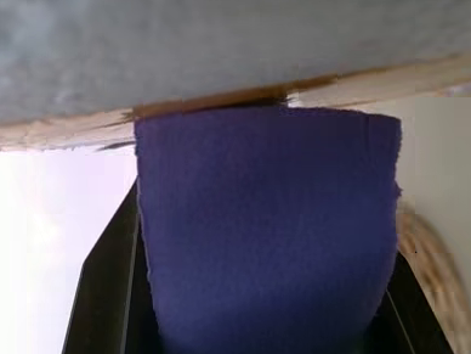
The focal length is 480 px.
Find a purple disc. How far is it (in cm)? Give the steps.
Position in the image: (266, 251)
Edges: (146, 256), (395, 256)
Apparent size = 395 - 146 = 249 px
Physical size ≈ 3.3 cm
Depth = focal length · physical size / apparent size = 480 · 3.3 / 249 = 6.4 cm
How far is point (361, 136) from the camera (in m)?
0.06
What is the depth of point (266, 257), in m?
0.06
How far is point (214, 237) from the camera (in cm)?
6.0
